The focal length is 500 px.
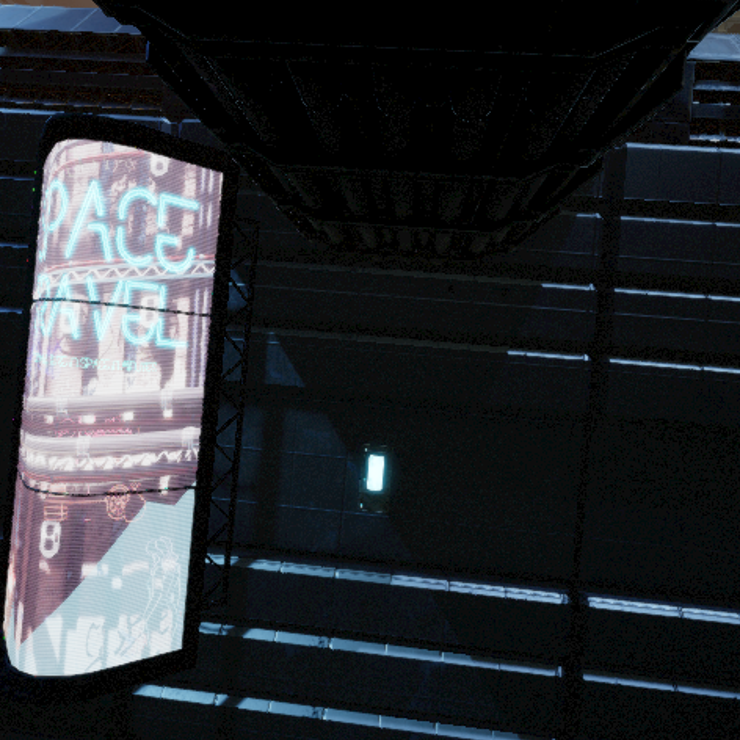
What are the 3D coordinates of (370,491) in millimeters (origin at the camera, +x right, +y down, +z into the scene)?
(16, 1658, 6957)

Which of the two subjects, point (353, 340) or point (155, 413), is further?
point (155, 413)

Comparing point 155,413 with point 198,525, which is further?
point 155,413

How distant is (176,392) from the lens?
721cm

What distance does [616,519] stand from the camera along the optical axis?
263 inches

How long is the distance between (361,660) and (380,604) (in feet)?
2.62

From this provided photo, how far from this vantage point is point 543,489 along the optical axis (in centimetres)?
677

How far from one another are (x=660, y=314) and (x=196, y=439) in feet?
21.3

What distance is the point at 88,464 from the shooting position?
24.1ft

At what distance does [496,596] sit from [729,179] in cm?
620

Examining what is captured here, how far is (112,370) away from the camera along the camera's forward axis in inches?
279

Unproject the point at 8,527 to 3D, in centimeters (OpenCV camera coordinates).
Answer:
(-472, 204, 675)

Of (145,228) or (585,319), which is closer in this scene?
(585,319)

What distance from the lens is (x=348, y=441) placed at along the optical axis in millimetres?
6995

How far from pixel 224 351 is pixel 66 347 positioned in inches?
89.2

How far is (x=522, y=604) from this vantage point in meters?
6.61

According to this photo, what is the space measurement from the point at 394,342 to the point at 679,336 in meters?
3.69

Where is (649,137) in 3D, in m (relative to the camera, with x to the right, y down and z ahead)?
(3.90, -3.25, 6.79)

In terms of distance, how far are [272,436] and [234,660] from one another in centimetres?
305

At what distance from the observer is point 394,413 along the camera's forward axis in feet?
22.7

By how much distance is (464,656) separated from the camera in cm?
677
